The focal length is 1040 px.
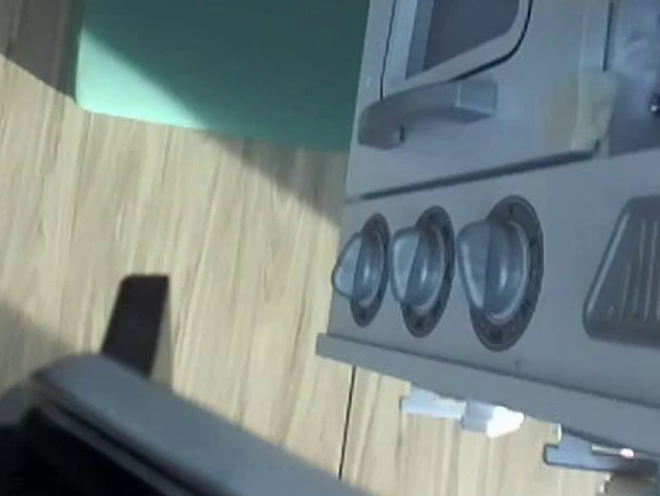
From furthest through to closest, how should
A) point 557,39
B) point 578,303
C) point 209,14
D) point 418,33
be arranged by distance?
point 209,14 → point 418,33 → point 557,39 → point 578,303

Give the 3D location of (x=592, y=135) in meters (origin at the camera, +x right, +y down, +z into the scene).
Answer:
(0.086, -0.037, 0.349)

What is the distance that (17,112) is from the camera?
7.767 feet

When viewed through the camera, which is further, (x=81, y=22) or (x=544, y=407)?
(x=81, y=22)

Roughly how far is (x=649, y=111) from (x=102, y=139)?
7.134ft

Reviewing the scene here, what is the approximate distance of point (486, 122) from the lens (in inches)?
16.91

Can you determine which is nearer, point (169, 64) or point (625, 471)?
point (625, 471)

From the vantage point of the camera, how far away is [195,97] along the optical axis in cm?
226.5

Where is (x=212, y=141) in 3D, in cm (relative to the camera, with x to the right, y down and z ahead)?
(-27.9, -25.1, 242.4)

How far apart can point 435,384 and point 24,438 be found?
0.318 m

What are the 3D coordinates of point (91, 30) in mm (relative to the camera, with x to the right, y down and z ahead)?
(-521, -474, 2213)

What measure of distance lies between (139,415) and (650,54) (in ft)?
0.858

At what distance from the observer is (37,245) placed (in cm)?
243.0

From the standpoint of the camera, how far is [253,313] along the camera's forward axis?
2.541 m

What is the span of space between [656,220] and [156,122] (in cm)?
216.5

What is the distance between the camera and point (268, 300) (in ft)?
8.315

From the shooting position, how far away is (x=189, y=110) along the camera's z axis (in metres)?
2.268

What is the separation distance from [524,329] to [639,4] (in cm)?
11.3

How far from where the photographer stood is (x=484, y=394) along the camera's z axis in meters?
0.379

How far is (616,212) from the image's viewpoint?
1.068 ft

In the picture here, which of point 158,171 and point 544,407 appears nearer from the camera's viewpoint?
point 544,407

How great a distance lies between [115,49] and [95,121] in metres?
0.233

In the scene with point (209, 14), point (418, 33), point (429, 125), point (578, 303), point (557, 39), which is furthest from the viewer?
point (209, 14)
